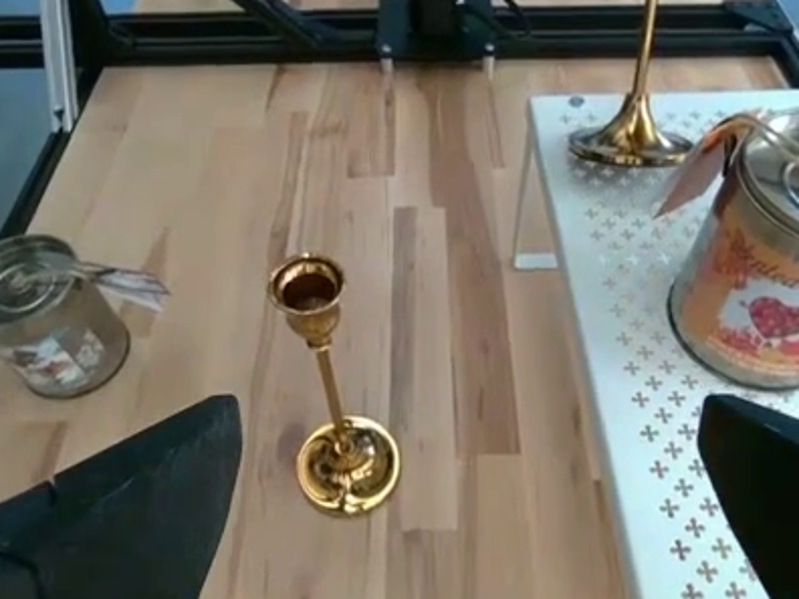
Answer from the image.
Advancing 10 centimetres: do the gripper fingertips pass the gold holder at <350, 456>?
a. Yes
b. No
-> b. No
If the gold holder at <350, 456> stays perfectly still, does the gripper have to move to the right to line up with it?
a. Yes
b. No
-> b. No
